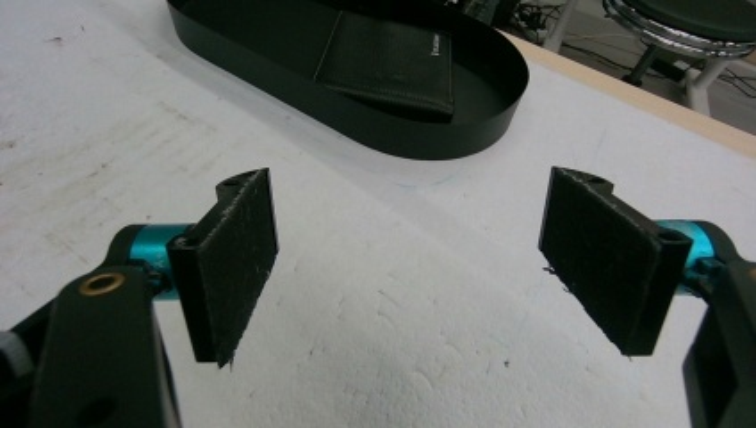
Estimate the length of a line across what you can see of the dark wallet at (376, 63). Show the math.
Real span ≈ 9.6 cm
Opposite edges: (324, 50), (452, 82)
Span in the image = √((452 − 324)² + (82 − 50)²) = 132 px
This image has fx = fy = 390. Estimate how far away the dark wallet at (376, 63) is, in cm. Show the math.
Distance = focal length × real span ÷ span in the image = 390 × 9.6 ÷ 132 = 28.4 cm
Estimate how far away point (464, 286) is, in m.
0.20
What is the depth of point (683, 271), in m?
0.08
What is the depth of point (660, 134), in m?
0.29
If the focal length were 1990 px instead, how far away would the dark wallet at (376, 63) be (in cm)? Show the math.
Distance = focal length × real span ÷ span in the image = 1990 × 9.6 ÷ 132 = 144.7 cm
